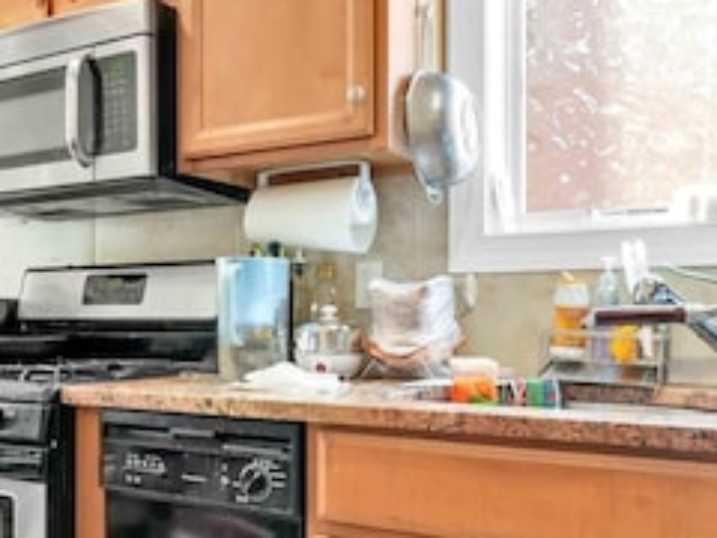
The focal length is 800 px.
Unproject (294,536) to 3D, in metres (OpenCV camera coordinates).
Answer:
(-0.12, 0.47, 1.37)

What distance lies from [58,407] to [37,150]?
2.76ft

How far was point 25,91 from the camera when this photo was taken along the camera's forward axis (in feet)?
7.07

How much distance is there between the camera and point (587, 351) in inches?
66.2

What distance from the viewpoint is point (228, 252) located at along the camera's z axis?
2.31 meters

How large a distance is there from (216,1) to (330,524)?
1298 mm

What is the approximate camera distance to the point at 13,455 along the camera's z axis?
158cm

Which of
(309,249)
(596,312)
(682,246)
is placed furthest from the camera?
(309,249)

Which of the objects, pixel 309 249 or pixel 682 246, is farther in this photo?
pixel 309 249

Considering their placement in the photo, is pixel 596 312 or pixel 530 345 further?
pixel 530 345

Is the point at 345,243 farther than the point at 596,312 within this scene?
Yes

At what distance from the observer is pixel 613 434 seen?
113cm

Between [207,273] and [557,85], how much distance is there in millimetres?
999

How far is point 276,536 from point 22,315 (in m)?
1.35

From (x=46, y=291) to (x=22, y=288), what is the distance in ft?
0.55

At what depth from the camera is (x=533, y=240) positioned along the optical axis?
6.41 feet

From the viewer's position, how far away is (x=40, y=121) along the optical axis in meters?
2.13

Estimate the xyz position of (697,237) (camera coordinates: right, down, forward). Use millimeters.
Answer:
(734, -61, 1813)

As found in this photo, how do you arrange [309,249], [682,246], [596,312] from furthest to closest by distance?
[309,249] → [682,246] → [596,312]

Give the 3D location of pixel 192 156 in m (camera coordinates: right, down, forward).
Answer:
(-0.42, -0.27, 2.01)

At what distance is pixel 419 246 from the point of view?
207cm

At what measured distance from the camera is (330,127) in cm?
185

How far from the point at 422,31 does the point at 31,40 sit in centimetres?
105
